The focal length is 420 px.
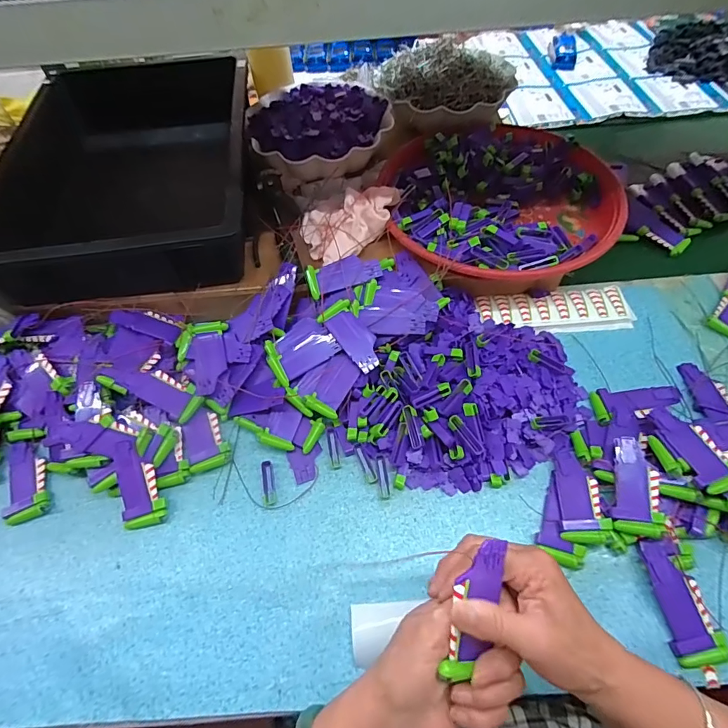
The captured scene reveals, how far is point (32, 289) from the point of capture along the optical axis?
0.515m

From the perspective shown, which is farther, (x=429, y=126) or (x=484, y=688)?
(x=429, y=126)

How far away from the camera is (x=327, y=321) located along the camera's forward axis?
48.5 centimetres

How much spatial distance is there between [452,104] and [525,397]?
0.461m

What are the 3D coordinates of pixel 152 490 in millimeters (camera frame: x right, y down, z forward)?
(-221, 131, 434)

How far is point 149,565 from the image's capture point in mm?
414

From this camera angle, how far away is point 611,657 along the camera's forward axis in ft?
0.873

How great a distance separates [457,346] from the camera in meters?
0.489

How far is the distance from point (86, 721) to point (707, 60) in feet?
4.765

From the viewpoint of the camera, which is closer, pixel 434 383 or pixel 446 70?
pixel 434 383

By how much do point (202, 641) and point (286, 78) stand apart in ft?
2.596

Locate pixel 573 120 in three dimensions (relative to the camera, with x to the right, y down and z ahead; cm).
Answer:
(40.4, -46.9, 80.3)

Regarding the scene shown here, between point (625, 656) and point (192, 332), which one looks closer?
point (625, 656)

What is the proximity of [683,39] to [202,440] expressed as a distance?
4.172 ft

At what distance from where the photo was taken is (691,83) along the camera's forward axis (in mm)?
868

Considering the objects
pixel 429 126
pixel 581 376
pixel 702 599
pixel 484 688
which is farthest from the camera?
pixel 429 126

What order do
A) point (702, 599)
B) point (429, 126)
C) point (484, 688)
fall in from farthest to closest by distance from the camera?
point (429, 126), point (702, 599), point (484, 688)

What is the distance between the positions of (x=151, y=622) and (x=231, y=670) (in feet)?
0.290

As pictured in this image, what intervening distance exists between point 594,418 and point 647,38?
108.9cm

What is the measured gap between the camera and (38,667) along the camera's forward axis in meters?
0.375

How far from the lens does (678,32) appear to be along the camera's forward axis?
946mm

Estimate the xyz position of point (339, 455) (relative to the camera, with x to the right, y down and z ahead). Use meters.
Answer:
(-0.027, 0.102, 0.464)

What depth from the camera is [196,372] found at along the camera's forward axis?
48.9 centimetres
